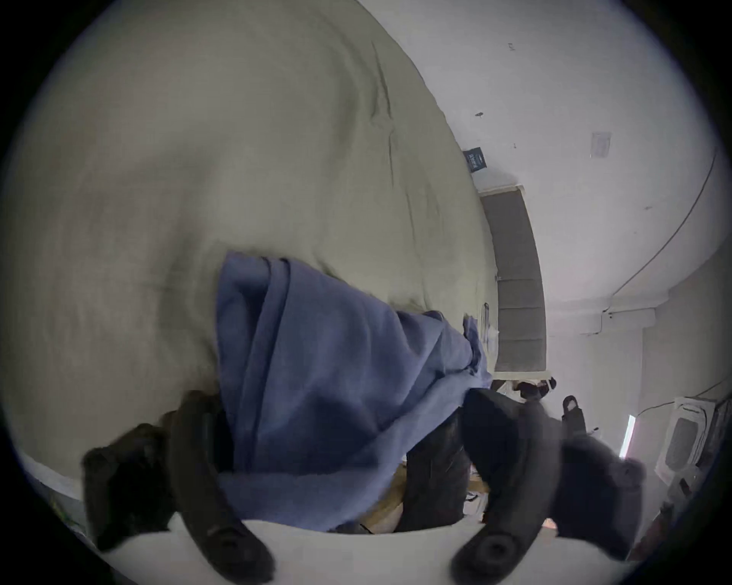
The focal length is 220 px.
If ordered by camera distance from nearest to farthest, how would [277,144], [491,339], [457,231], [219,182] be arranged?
[219,182]
[277,144]
[457,231]
[491,339]

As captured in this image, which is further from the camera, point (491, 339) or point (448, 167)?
point (491, 339)

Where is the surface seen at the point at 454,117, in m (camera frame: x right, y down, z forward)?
(0.448, -0.899, 0.802)

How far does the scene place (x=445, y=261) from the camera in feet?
1.101

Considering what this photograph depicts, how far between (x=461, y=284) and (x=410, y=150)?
0.940 feet

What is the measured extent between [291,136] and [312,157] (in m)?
0.020

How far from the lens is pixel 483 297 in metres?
0.775

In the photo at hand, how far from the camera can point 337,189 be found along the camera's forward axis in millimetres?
140

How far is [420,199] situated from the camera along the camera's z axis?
0.266 meters

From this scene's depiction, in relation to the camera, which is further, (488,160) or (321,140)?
(488,160)

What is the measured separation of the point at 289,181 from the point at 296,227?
2.8 cm

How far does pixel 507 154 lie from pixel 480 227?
0.635 metres

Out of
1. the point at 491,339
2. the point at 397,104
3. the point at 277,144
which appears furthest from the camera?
the point at 491,339

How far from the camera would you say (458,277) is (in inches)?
16.26

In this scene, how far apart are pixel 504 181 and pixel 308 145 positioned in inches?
61.48

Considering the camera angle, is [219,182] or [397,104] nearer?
[219,182]

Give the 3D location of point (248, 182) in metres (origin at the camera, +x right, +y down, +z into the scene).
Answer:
(-0.058, -0.054, 0.087)

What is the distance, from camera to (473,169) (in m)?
1.119

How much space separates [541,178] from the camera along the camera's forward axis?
1.006 m

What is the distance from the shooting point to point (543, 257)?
1.942 m

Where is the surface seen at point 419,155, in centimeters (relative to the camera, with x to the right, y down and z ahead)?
(8.4, -21.6, 29.0)

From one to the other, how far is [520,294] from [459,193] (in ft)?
2.406

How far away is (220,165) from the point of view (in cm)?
7.4
